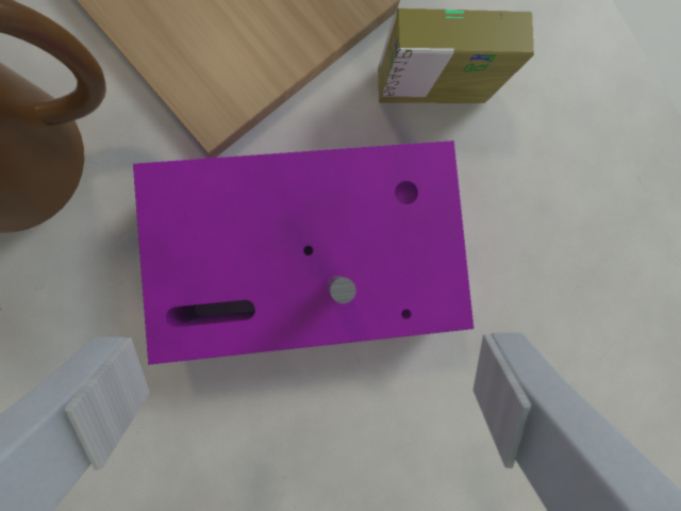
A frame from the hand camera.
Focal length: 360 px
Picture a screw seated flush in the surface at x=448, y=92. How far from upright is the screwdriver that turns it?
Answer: 90 deg
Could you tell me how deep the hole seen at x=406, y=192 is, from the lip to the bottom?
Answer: 0.5 cm
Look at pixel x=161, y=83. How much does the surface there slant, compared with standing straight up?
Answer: 90 deg
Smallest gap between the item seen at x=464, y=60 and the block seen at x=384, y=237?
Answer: 3.2 cm
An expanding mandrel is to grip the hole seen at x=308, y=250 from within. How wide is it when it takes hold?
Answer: 0.4 cm
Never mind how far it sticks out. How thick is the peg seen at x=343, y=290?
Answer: 0.8 cm
